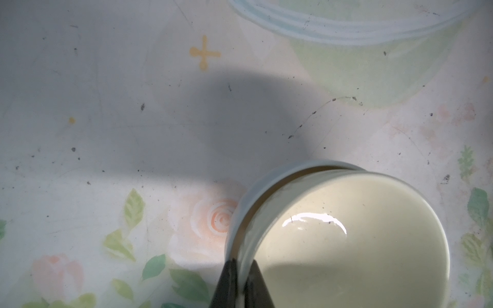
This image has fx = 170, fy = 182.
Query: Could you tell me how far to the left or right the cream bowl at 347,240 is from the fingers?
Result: right by 3.0 inches
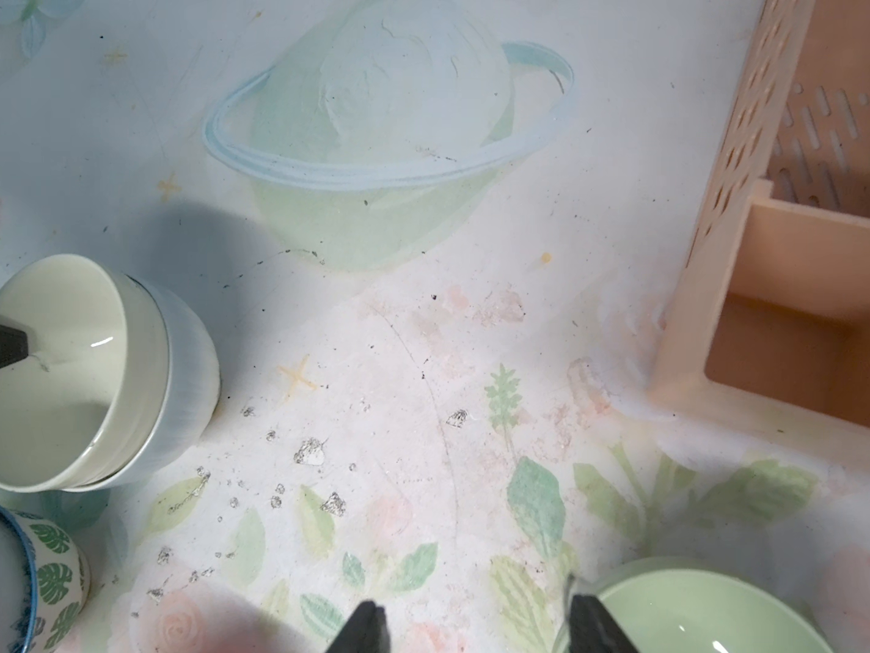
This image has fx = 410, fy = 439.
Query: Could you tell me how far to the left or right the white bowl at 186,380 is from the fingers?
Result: left by 6.3 inches
